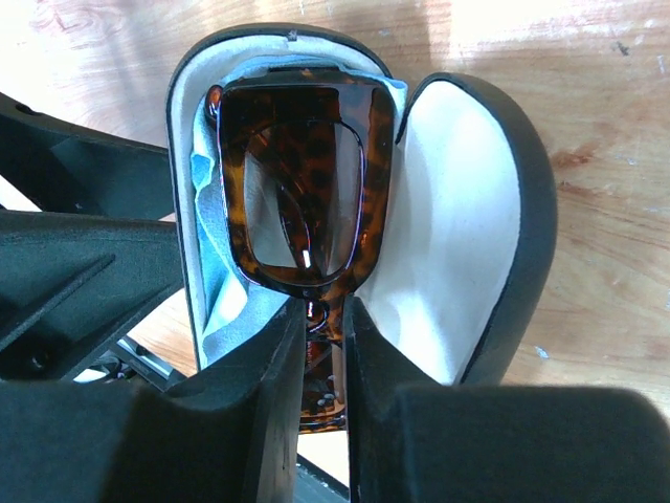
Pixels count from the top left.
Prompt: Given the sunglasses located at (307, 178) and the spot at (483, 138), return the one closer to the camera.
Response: The closer one is the spot at (483, 138).

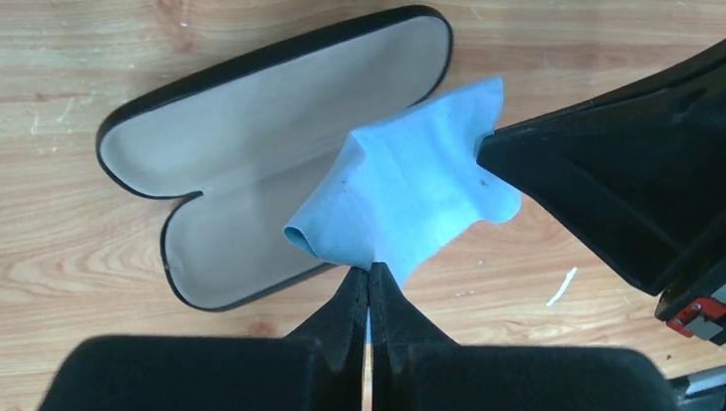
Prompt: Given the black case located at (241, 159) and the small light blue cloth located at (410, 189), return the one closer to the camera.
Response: The closer one is the small light blue cloth.

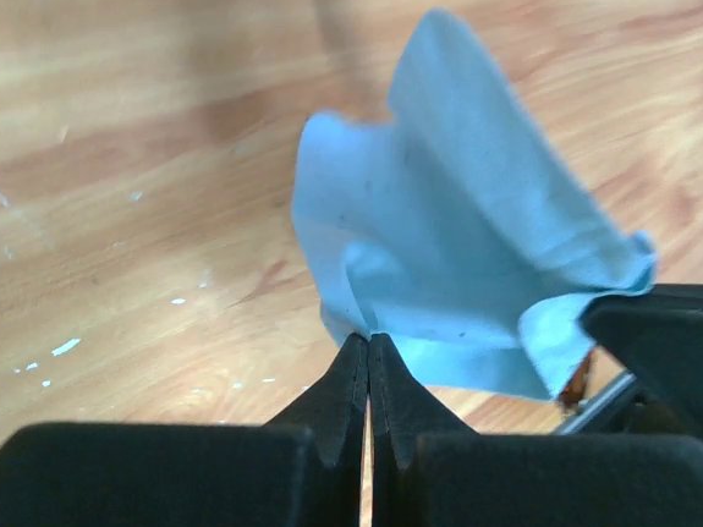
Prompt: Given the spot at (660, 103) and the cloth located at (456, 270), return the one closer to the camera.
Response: The closer one is the cloth located at (456, 270).

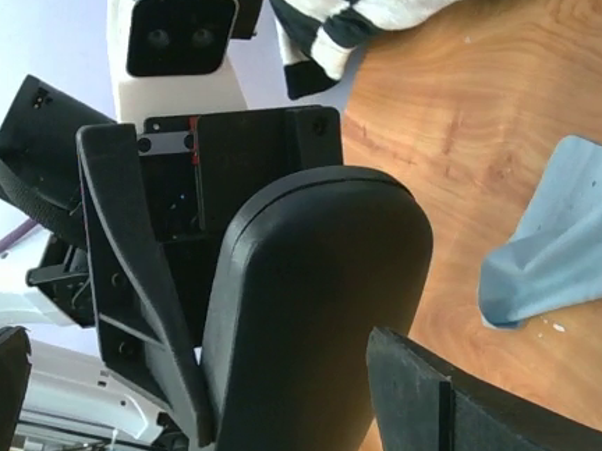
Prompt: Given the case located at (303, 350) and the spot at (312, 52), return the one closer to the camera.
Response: The closer one is the case located at (303, 350).

